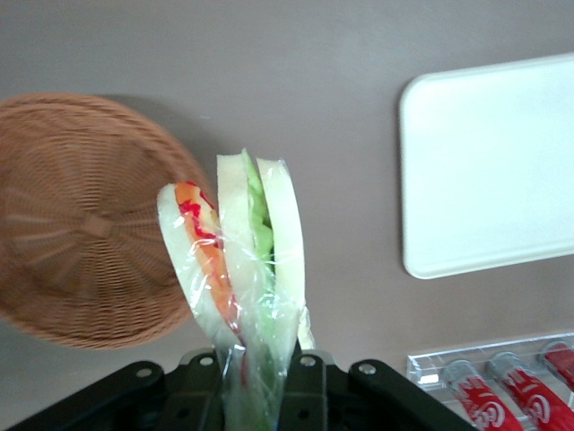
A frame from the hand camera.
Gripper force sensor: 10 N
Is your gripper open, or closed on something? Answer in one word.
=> Closed
Looking at this photo, what's the depth of the sandwich at (239, 260) in centimetres? No need to be exact.
=> 12
For this image, determine the depth of the tray at (488, 171). Use centimetres. No need to be exact.
=> 45
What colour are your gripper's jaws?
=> Black
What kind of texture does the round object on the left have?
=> A woven wicker texture
whats closer to the camera the spot at (323, 357) or the spot at (437, 46)
=> spot at (323, 357)
depth from camera for the basket at (77, 220)
Use centimetres. No need to be exact.
=> 40
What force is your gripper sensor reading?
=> My gripper force sensor reads 10 N.
